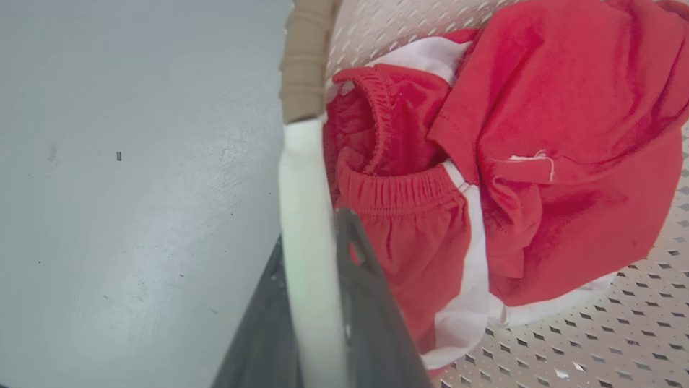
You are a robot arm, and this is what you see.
Where in the image do you see any red clothes, and how far from the camera (in metres)?
x=558, y=129, 0.21 metres

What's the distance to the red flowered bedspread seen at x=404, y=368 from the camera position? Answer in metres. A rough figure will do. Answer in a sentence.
I don't see a red flowered bedspread.

